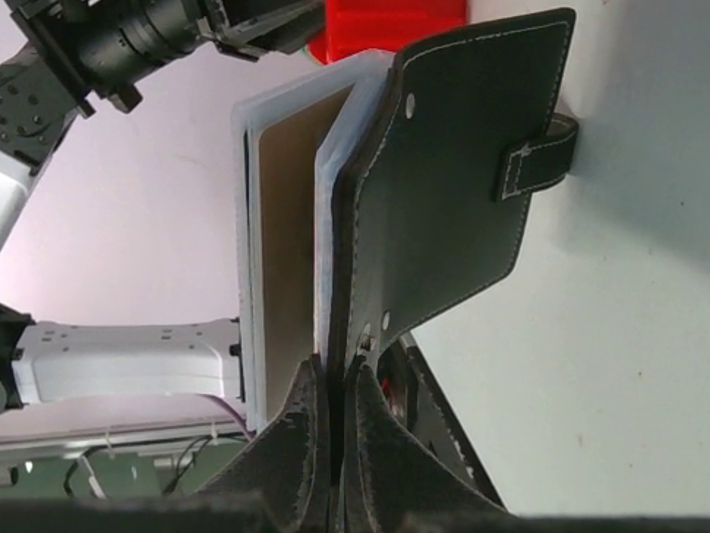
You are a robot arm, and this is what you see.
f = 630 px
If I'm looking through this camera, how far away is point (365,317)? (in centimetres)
13.7 cm
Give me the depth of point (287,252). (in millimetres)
137 mm
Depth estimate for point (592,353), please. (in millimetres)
237 mm
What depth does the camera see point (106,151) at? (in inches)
31.8 in
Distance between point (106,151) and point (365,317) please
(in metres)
0.759 m
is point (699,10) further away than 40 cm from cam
No
